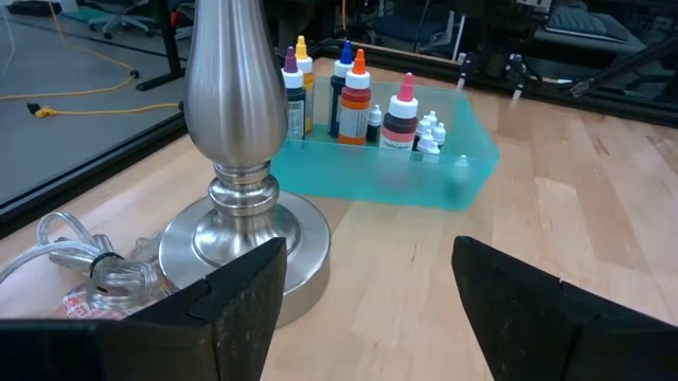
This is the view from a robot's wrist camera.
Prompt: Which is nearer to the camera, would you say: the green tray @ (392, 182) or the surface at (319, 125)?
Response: The green tray @ (392, 182) is in front.

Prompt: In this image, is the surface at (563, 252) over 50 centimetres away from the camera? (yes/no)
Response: No.

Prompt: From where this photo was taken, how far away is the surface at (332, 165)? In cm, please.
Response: That's 33.6 centimetres.

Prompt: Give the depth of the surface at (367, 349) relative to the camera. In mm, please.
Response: 233 millimetres or so.

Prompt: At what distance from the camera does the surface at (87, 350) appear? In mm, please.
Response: Depth: 34 millimetres.

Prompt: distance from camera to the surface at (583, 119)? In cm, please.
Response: I'd estimate 60.5 centimetres.

